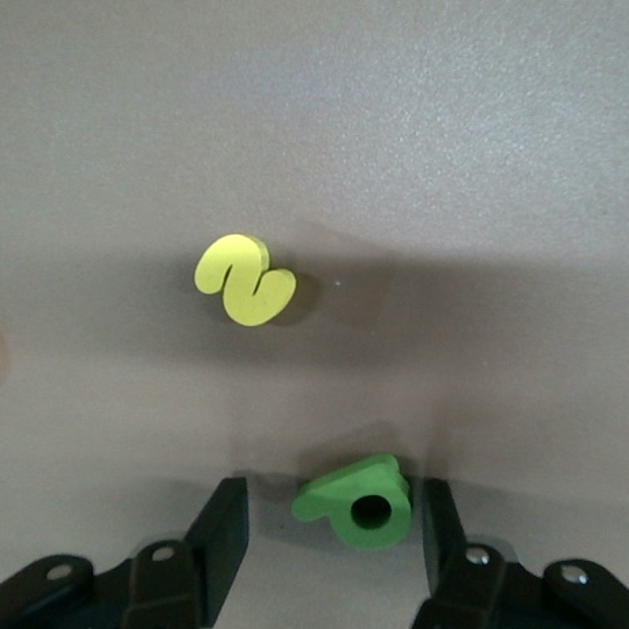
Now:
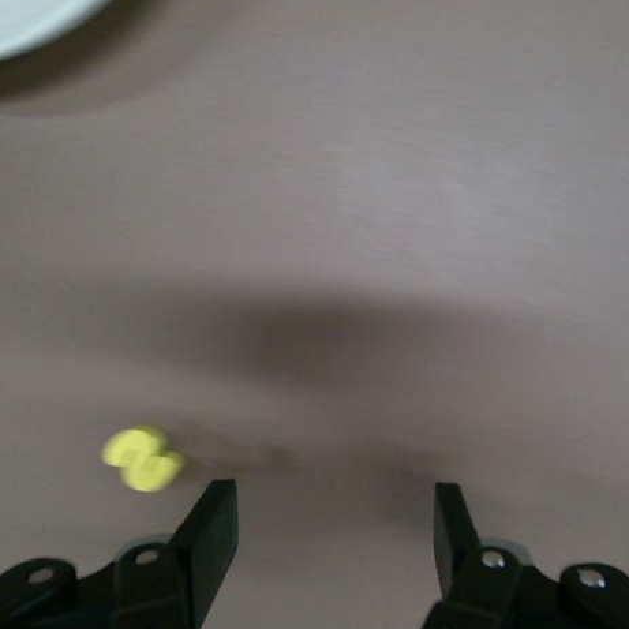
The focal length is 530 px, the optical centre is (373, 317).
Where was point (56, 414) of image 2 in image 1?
[123, 235]
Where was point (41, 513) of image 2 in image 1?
[121, 379]
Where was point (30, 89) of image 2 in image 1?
out of view
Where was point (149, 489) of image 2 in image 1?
[264, 319]
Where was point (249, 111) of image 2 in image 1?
out of view
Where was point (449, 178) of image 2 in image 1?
out of view
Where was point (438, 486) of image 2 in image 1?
on the gripper
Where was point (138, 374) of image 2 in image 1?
[229, 160]
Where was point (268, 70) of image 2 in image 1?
out of view
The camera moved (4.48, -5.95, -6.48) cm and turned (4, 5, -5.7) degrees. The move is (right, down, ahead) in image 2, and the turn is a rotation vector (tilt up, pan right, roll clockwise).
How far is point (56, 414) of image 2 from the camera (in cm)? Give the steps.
Match in image 1: (123, 235)
Lens distortion: small
Without the rotation = (123, 235) rotated by (-4, -5, 5.7) degrees = (75, 242)
Shift in y = 242 - 414 = -172 px
Pixels from centre = 242 - 317 = -75 px
Depth = (focal length * move down - pixels from centre * move ahead) / shift = (530 * (-5.95) - (-75) * (-6.48)) / (-172) = (-3153.5 - 486) / (-172) = -3639.5 / (-172) = 21.2 cm
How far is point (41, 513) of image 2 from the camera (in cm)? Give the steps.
Match in image 1: (121, 379)
Lens distortion: small
Without the rotation = (121, 379) rotated by (-4, -5, 5.7) degrees = (52, 391)
Shift in y = 391 - 513 = -122 px
Pixels from centre = 391 - 317 = 74 px
Depth = (focal length * move down - pixels from centre * move ahead) / shift = (530 * (-5.95) - 74 * (-6.48)) / (-122) = (-3153.5 - (-479.52)) / (-122) = -2673.98 / (-122) = 21.9 cm
